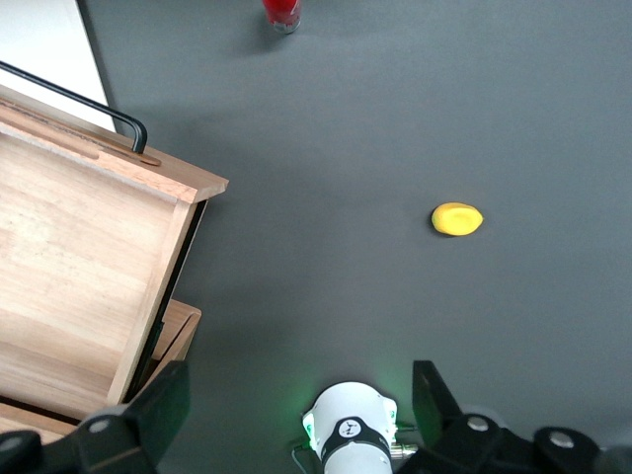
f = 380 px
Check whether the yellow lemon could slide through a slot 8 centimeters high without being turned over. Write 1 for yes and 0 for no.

1

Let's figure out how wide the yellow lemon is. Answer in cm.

5.5

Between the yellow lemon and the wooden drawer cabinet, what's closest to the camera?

wooden drawer cabinet

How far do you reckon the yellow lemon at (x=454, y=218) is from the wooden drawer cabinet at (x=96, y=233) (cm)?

52.6

